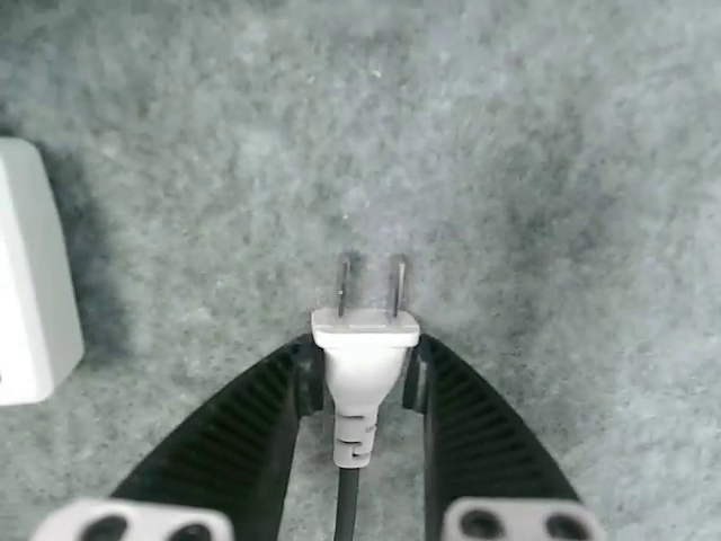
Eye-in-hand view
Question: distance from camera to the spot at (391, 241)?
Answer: Somewhere near 12.8 cm.

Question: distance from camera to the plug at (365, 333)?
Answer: Somewhere near 11.9 cm.

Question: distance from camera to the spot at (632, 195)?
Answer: Somewhere near 13.6 cm.

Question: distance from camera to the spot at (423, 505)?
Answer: Somewhere near 15.8 cm.

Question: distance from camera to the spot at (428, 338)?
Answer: Somewhere near 13.1 cm.

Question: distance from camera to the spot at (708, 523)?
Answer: Somewhere near 18.5 cm.

